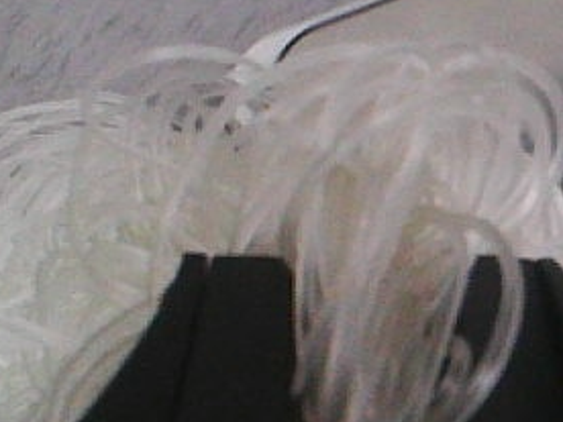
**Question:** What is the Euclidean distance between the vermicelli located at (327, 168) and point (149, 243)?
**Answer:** Approximately 46 millimetres.

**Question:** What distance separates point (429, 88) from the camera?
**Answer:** Approximately 135 millimetres.

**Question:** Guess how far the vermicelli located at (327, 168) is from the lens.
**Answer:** Approximately 122 millimetres.

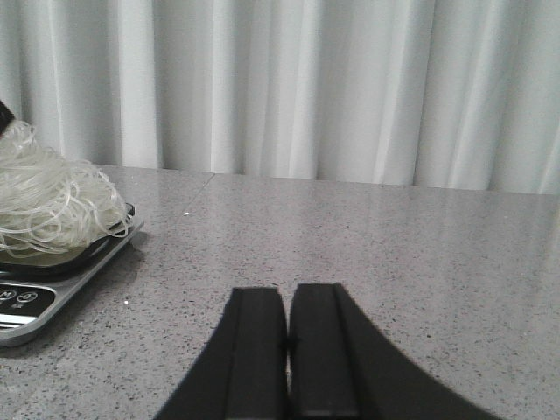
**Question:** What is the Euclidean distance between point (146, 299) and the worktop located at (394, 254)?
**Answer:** Approximately 253 millimetres.

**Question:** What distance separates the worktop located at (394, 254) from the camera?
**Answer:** Approximately 452 millimetres.

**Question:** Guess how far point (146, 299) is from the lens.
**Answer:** Approximately 338 millimetres.

